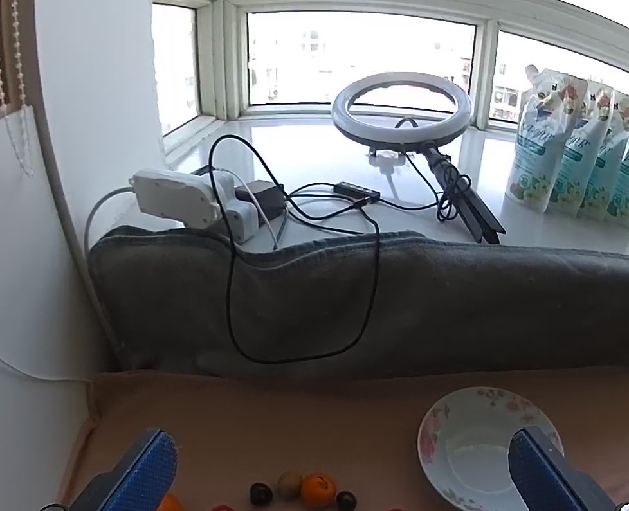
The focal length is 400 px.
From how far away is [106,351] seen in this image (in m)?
0.50

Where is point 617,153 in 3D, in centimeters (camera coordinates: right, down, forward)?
(47.1, -18.5, 48.2)

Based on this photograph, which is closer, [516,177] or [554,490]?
[554,490]

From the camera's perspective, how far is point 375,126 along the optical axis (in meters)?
0.62

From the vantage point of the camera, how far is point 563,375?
47.7cm

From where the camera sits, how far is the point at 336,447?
417mm

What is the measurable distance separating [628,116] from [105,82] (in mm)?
768

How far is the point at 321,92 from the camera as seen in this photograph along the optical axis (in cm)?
111.0

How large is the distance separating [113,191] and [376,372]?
406mm

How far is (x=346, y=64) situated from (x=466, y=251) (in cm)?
85.6

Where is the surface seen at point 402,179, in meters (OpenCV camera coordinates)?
(0.140, -0.126, 0.628)

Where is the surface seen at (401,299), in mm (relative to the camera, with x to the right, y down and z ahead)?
(94, 47, 424)

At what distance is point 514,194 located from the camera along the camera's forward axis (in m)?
0.57

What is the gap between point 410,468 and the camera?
38.6cm

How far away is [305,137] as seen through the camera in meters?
0.86

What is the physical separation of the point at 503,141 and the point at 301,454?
910mm

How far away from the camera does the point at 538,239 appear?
1.525 feet

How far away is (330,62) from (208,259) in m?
0.87

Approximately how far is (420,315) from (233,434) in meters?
0.26

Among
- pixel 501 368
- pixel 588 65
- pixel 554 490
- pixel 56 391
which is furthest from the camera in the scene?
pixel 588 65

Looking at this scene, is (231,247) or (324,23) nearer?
(231,247)

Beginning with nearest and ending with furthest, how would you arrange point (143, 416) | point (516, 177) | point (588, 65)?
1. point (143, 416)
2. point (516, 177)
3. point (588, 65)
